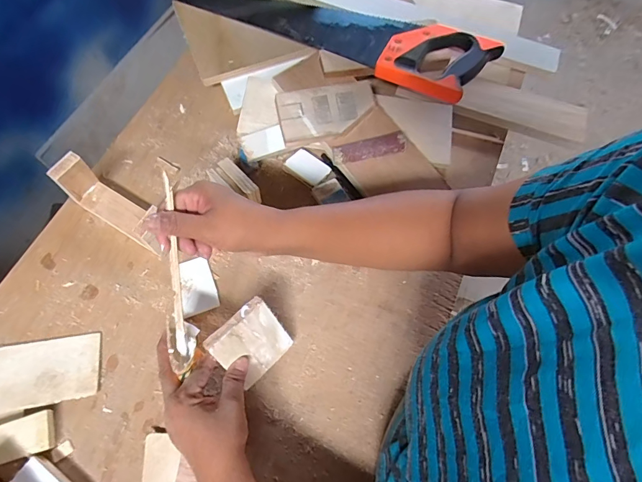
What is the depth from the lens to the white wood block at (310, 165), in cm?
54.7
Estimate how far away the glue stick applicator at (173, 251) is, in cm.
36.4
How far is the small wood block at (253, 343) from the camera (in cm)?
42.2
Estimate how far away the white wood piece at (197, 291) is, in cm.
48.4
